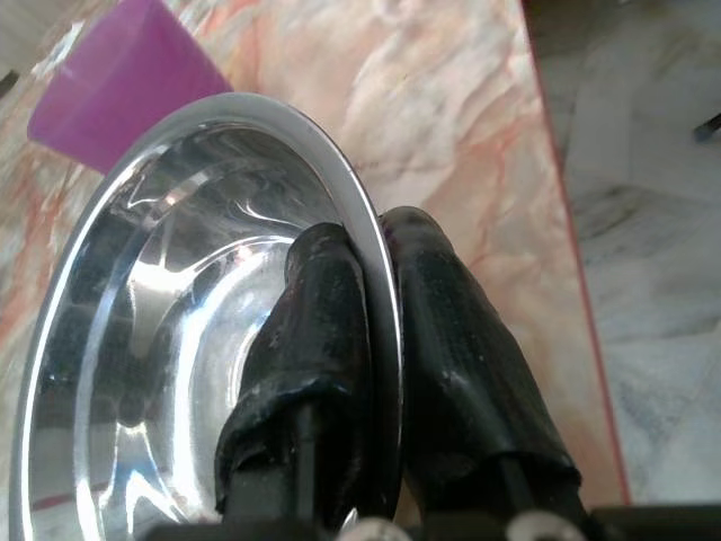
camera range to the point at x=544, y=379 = 0.107 m
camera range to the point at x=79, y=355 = 0.151 m
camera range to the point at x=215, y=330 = 0.151 m
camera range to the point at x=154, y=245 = 0.155 m
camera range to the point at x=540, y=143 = 0.137 m
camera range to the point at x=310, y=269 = 0.068 m
